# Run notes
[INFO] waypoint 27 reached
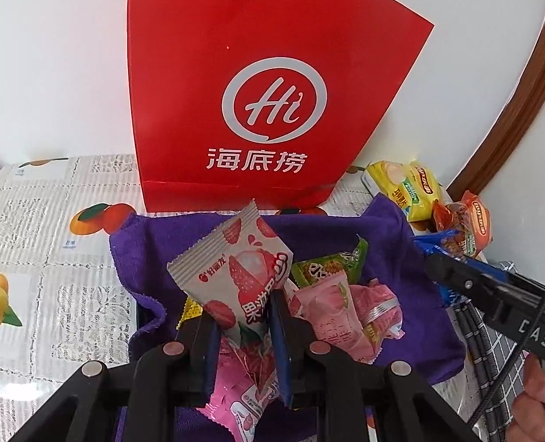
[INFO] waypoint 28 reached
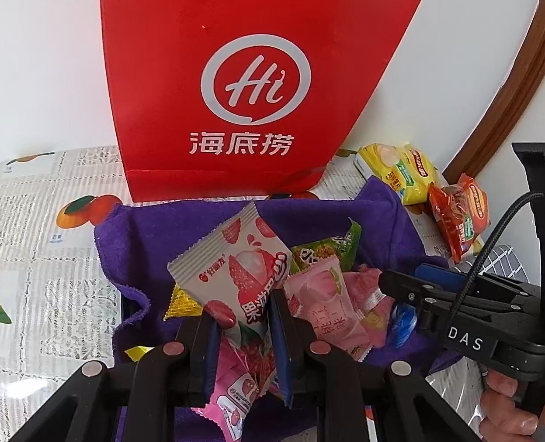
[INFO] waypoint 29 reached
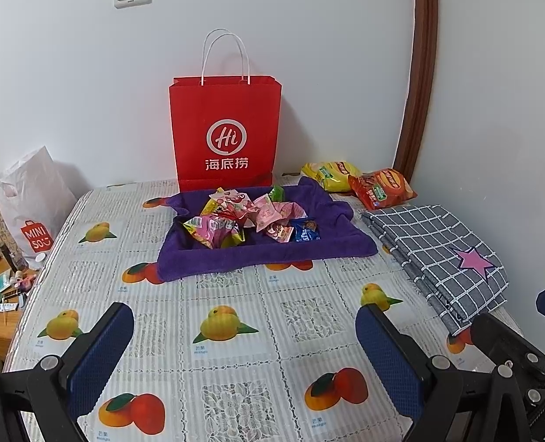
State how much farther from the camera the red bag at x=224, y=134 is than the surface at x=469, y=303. Around 18.7 centimetres.
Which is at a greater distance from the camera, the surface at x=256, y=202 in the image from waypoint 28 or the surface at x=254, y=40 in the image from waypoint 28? The surface at x=256, y=202 in the image from waypoint 28.
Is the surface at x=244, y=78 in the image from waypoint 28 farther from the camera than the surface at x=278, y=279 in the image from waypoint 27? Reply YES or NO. YES.
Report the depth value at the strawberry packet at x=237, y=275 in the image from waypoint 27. Around 11.0 centimetres.
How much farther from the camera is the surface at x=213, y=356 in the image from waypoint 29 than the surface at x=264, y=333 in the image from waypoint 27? 19.1 centimetres.
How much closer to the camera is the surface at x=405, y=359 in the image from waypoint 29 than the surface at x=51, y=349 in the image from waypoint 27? 8.4 centimetres.
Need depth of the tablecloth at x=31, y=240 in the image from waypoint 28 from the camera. Around 20.0 centimetres.
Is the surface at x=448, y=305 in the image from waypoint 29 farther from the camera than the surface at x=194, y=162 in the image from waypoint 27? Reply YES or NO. YES.
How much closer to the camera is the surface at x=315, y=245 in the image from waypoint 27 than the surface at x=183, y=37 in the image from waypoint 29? 19.2 centimetres.
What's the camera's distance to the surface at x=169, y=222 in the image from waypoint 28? Around 23.4 centimetres.
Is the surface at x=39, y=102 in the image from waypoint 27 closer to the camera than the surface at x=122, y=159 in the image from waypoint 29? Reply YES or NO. YES.
